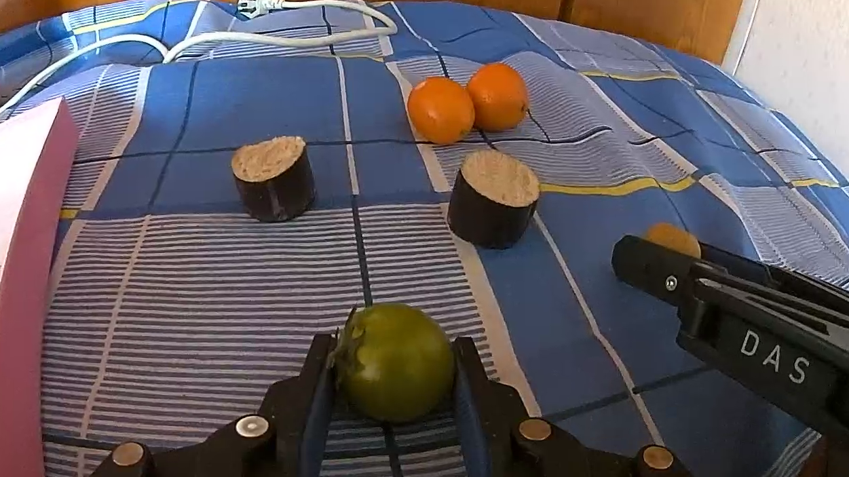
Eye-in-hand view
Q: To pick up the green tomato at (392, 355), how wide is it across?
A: I'd put it at 3.1 cm.
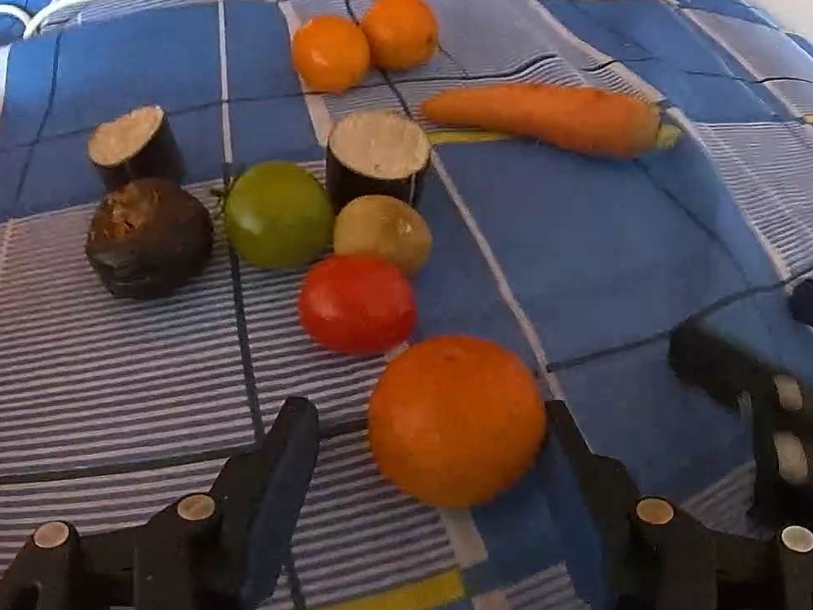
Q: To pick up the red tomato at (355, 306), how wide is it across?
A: I'd put it at 3.0 cm.
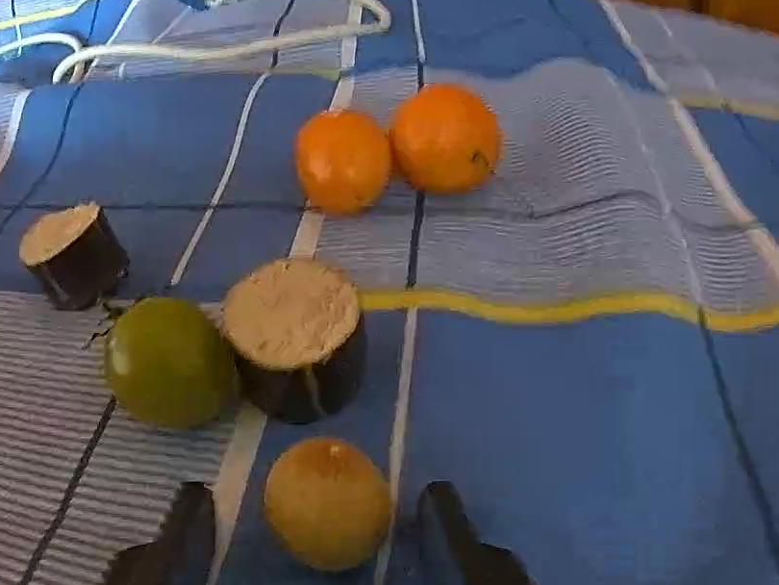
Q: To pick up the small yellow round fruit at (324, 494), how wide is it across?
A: I'd put it at 2.4 cm.
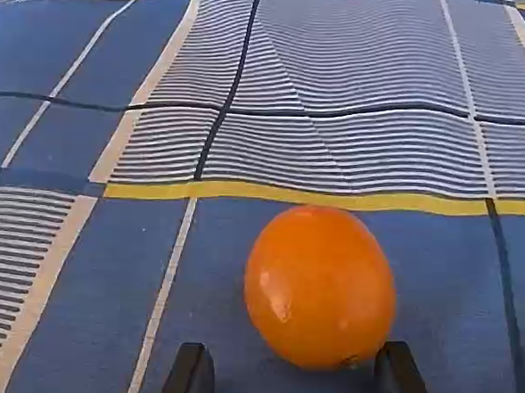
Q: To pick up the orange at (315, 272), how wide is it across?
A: I'd put it at 3.3 cm.
